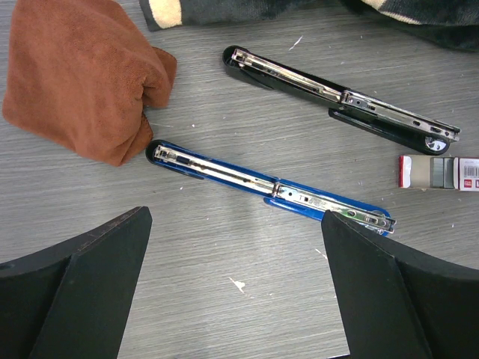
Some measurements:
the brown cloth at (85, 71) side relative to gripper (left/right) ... left
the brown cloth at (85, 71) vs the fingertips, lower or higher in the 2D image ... higher
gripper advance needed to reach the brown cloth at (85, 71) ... 0.151m
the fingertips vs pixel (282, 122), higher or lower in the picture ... lower
